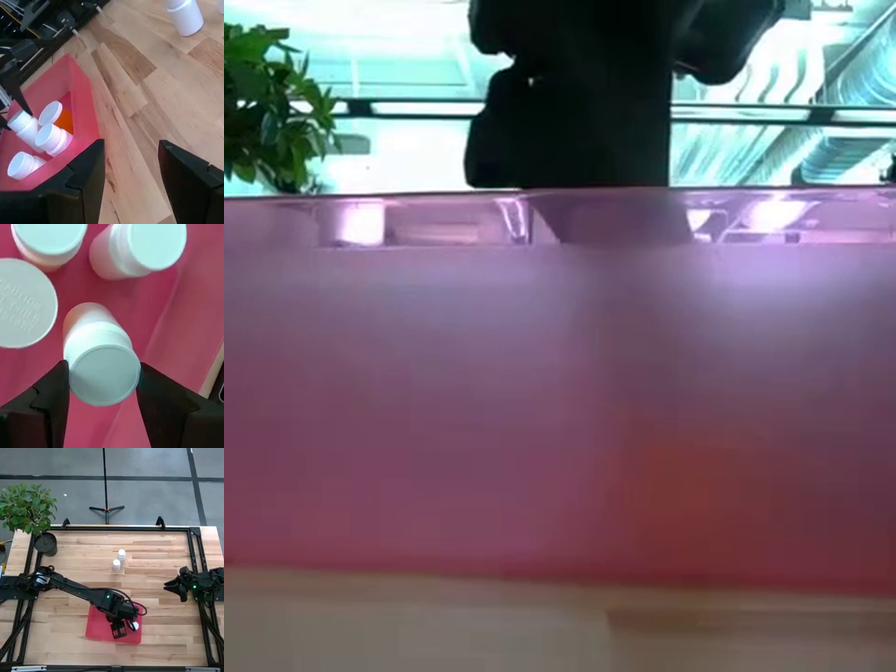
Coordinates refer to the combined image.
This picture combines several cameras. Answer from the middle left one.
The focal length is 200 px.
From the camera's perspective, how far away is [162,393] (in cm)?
7.8

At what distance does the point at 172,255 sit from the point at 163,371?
14.0 centimetres

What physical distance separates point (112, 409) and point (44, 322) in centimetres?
14.4

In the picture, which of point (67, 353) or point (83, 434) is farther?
point (83, 434)

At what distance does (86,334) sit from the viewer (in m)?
0.106

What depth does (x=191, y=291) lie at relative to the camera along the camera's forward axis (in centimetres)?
21.0

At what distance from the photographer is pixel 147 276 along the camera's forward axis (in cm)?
19.7

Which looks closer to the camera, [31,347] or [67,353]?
[67,353]

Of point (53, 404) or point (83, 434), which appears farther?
point (83, 434)

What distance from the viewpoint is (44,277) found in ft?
0.337

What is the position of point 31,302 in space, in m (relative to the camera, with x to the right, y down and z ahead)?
(-0.042, -0.018, 0.102)

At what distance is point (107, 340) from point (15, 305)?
0.167ft

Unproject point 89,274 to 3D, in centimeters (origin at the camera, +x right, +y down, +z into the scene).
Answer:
(-2.0, -5.4, 17.6)

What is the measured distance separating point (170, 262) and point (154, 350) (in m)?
0.114

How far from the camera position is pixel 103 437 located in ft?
0.713

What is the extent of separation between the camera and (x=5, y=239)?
148mm

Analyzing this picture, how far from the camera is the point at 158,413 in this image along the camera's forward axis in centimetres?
8.2
